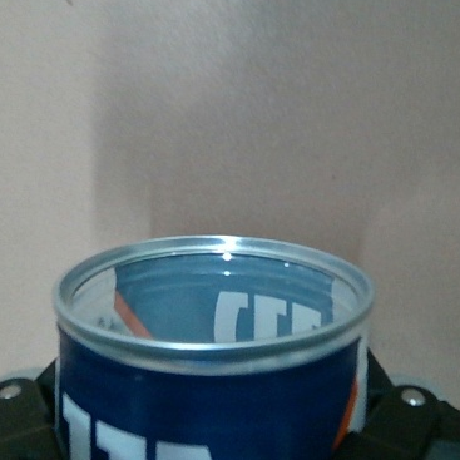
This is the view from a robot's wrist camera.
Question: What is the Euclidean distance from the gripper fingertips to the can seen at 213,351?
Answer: 0.088 metres.

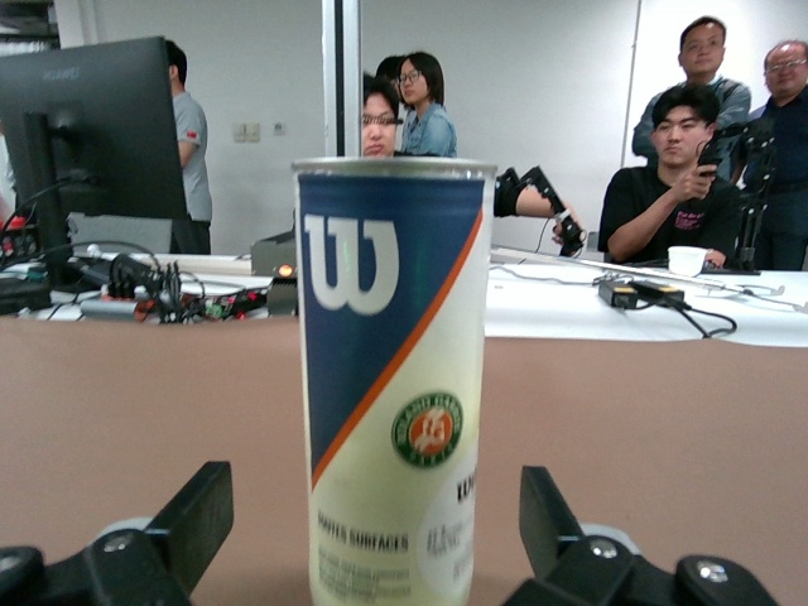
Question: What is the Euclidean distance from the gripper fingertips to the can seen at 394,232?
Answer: 0.087 metres.

